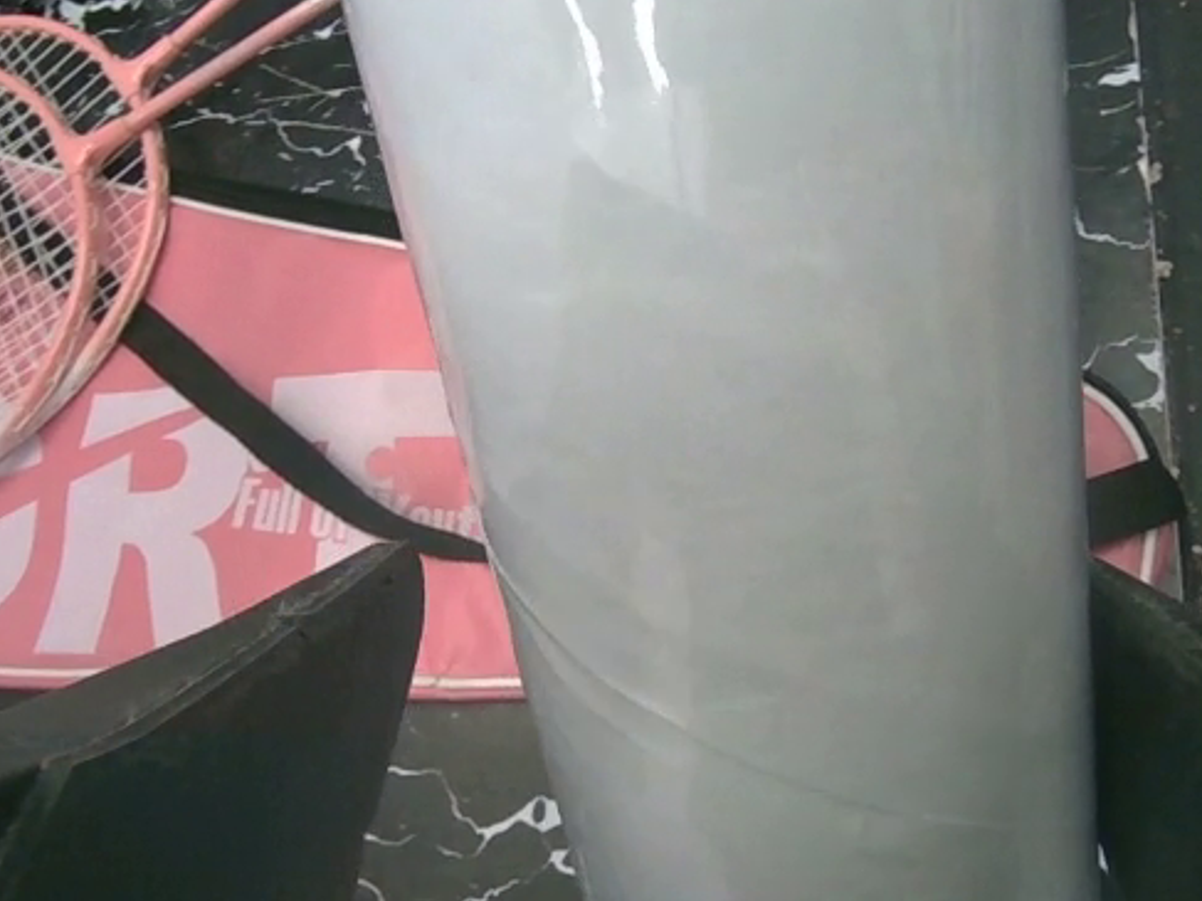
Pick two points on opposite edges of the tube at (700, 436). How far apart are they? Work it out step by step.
Actual span ≈ 6.1 cm
Edge pixels: (468, 447), (1077, 419)
Span in the image = √((1077 - 468)² + (447 - 419)²) = 610 px
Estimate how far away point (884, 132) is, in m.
0.091
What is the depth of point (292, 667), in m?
0.109
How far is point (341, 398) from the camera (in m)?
0.380
